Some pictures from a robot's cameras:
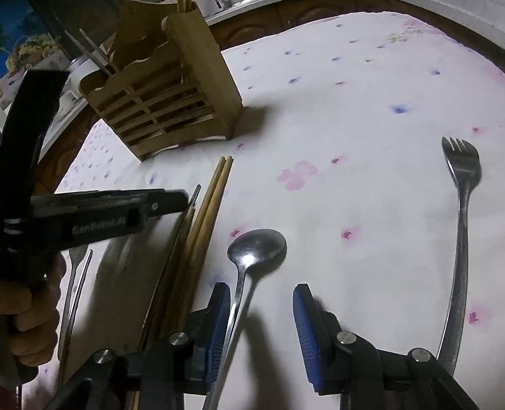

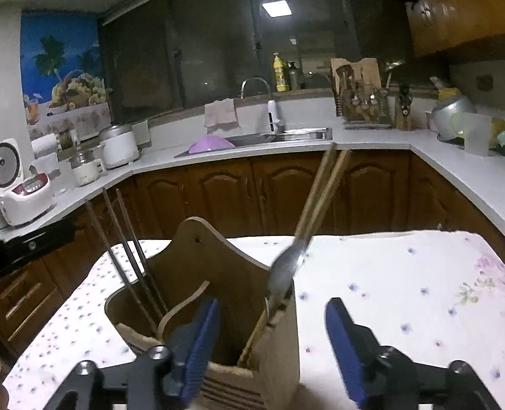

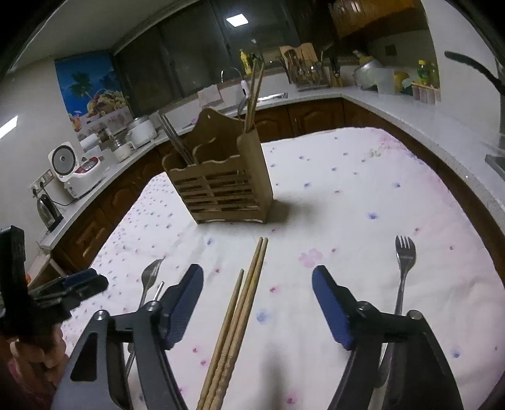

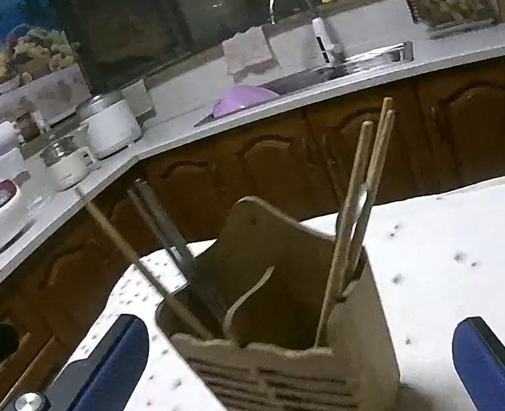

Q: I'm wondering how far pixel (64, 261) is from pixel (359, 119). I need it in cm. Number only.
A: 103.2
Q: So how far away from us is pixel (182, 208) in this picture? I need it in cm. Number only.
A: 161.4
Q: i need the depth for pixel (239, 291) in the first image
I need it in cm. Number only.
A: 14.0
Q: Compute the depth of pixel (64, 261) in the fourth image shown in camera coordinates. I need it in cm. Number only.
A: 119.2
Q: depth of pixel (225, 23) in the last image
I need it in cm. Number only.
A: 188.4
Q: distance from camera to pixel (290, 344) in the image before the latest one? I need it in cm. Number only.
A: 15.5
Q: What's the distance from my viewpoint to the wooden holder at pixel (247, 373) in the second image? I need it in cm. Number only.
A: 13.5
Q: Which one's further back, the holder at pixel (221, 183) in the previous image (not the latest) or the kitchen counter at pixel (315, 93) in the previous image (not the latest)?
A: kitchen counter
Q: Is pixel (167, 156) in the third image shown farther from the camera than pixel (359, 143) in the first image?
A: Yep
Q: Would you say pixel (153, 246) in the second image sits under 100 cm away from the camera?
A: Yep
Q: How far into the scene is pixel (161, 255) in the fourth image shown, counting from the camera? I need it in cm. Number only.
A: 69.1
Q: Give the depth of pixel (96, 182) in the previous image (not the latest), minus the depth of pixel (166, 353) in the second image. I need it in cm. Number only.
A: 87.5
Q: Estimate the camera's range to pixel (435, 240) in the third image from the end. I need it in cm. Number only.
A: 36.8
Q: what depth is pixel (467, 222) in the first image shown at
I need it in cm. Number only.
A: 10.8
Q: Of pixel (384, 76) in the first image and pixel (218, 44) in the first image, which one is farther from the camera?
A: pixel (218, 44) in the first image
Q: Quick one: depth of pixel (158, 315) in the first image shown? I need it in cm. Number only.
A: 15.1
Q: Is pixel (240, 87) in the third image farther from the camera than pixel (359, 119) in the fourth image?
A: Yep
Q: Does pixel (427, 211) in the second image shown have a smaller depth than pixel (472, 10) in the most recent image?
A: Yep
